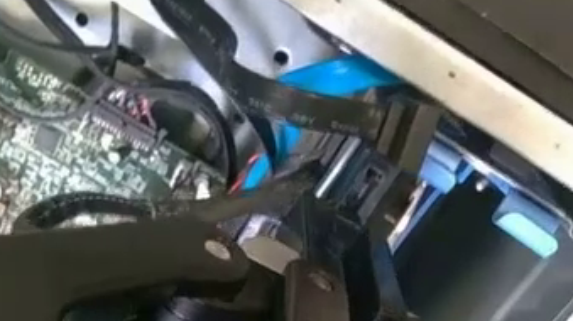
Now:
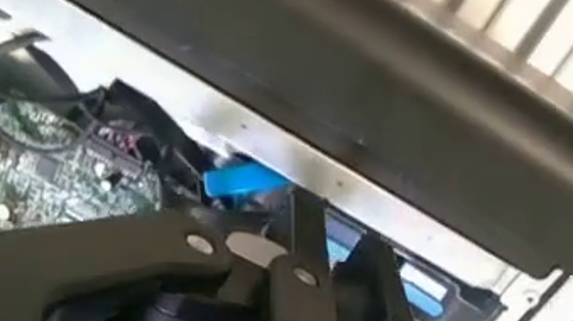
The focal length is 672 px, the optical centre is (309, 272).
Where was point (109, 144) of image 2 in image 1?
[119, 110]
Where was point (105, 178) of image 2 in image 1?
[113, 150]
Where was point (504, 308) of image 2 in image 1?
out of view
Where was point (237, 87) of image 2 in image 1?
out of view
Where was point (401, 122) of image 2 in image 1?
out of view
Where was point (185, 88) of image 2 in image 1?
out of view
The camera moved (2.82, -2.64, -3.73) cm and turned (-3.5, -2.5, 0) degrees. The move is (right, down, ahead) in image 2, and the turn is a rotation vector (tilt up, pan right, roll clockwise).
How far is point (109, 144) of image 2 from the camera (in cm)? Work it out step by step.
Match in image 1: (119, 110)
Lens distortion: small
Corrected for the turn = (119, 110) rotated by (3.5, 2.5, 0) degrees = (147, 68)
Shift in y = 68 - 144 = -76 px
Pixels from centre = 68 - 272 = -204 px
Depth = (focal length × move down - pixels from centre × move ahead) / shift = (672 × (-2.64) - (-204) × (-3.73)) / (-76) = (-1774.08 - 760.92) / (-76) = -2535 / (-76) = 33.4 cm
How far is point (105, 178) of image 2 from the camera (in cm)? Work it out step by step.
Match in image 1: (113, 150)
Lens distortion: small
Corrected for the turn = (113, 150) rotated by (3.5, 2.5, 0) degrees = (142, 109)
Shift in y = 109 - 178 = -69 px
Pixels from centre = 109 - 272 = -163 px
Depth = (focal length × move down - pixels from centre × move ahead) / shift = (672 × (-2.64) - (-163) × (-3.73)) / (-69) = (-1774.08 - 607.99) / (-69) = -2382.07 / (-69) = 34.5 cm
